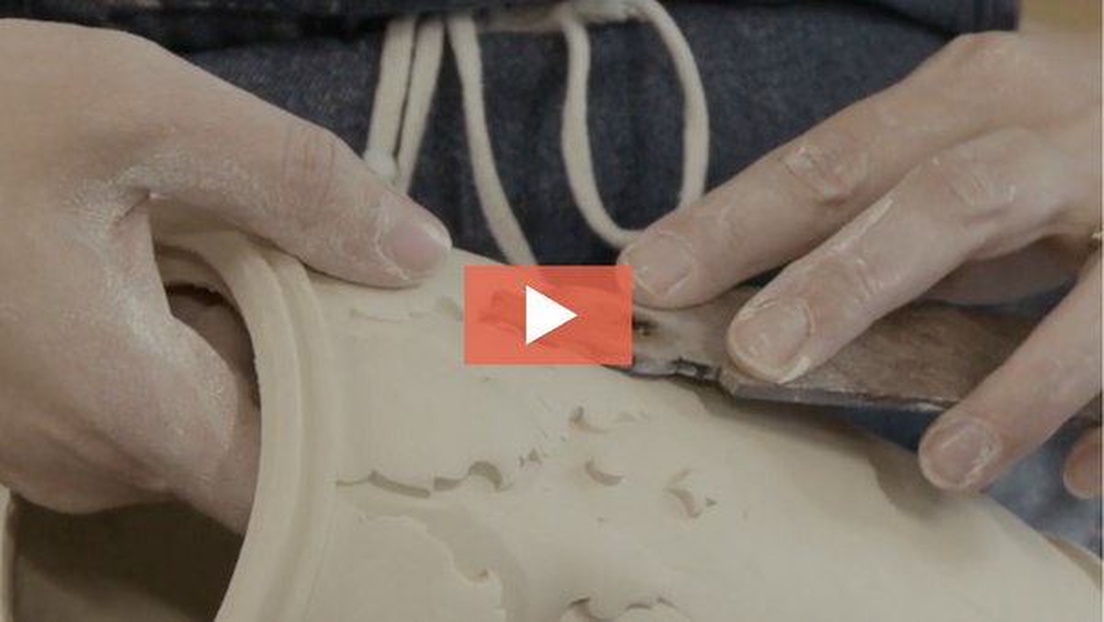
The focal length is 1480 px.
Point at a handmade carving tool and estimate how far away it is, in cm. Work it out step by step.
Location: (860, 368)
Edges: (635, 350), (1099, 402)
Size in pixels = sqrt((1099 - 635)^2 + (402 - 350)^2) = 467 px
Actual size: about 9.5 cm
Distance = focal length * actual size / size in pixels = 1480 * 9.5 / 467 = 30.1 cm
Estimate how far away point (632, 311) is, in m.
0.299
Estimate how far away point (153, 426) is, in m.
0.259
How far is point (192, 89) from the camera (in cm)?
25.6
